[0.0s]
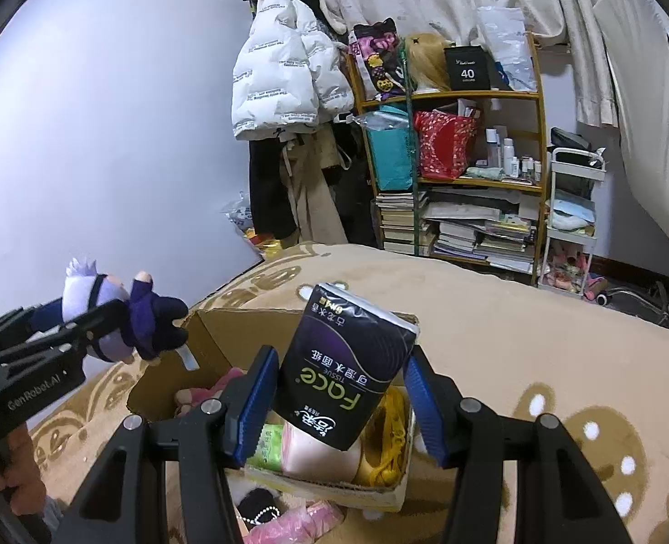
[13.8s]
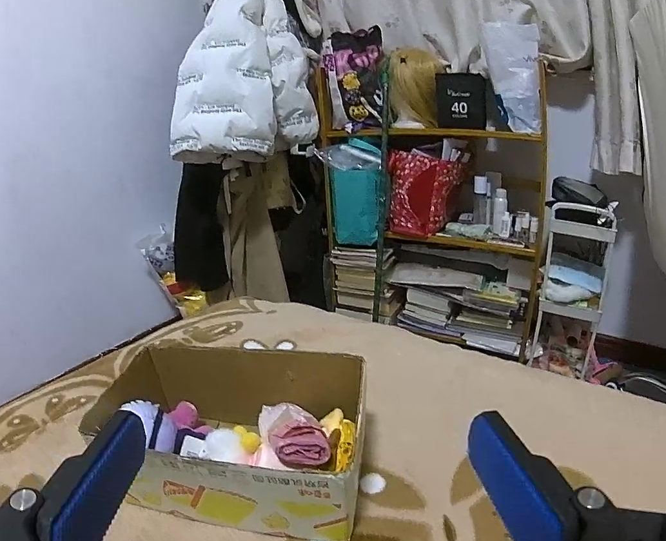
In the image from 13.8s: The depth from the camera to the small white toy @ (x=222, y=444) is 0.30 metres.
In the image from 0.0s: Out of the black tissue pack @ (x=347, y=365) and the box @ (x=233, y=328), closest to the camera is the black tissue pack.
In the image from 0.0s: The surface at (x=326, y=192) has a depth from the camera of 1.16 metres.
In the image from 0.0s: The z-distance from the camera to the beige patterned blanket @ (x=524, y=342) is 0.29 metres.
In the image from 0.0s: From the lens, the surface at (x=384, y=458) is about 0.16 metres away.
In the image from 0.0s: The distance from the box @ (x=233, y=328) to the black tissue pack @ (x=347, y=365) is 0.22 metres.
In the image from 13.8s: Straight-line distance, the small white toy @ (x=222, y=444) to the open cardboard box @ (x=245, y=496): 0.05 metres.
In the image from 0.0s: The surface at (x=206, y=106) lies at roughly 1.04 metres from the camera.
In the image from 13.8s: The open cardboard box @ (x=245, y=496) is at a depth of 0.27 metres.
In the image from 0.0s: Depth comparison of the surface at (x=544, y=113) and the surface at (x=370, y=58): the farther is the surface at (x=370, y=58).
